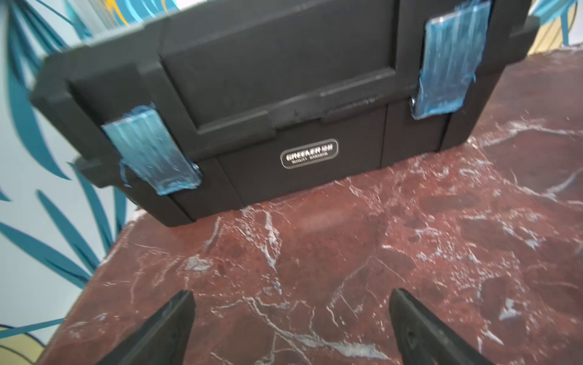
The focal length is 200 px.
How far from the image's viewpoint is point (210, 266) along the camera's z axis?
0.708ft

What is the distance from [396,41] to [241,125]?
13.3 centimetres

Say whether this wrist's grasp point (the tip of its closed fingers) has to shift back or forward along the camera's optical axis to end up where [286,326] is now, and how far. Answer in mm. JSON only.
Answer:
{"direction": "forward", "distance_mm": 69}

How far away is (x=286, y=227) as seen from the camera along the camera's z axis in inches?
8.88

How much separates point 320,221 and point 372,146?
3.65 inches

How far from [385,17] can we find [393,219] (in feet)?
0.52

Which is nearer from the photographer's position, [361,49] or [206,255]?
[361,49]

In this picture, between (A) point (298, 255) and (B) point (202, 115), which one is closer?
(B) point (202, 115)

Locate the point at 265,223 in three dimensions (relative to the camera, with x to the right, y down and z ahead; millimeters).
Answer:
(-30, 45, 237)

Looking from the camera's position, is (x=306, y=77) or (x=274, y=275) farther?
(x=274, y=275)

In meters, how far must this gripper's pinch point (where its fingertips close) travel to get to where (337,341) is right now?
0.09

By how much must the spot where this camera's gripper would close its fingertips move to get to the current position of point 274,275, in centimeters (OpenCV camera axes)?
(-1.5, 3.3, 9.8)

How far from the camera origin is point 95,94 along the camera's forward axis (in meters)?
0.15

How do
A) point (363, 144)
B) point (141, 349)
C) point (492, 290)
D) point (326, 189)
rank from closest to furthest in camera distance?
point (141, 349) < point (492, 290) < point (363, 144) < point (326, 189)

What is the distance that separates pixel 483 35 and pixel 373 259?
18.5 cm

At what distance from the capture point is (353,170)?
0.24m

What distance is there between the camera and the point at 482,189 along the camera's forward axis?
20.3 centimetres

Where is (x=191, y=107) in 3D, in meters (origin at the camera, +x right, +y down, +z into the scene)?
(-0.080, -0.055, 0.164)

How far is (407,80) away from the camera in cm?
16.7

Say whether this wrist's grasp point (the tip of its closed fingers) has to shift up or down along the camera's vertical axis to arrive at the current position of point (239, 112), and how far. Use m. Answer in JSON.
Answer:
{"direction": "up", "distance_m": 0.105}

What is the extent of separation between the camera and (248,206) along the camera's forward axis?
0.26 m

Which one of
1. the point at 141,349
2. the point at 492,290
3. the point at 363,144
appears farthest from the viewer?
the point at 363,144

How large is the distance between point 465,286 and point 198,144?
240 millimetres

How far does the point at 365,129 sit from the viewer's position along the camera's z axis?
19.9 centimetres

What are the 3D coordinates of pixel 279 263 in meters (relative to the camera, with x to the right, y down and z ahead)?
(-0.011, 0.076, 0.200)

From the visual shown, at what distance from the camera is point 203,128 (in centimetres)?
17.3

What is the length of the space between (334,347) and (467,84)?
22.6 centimetres
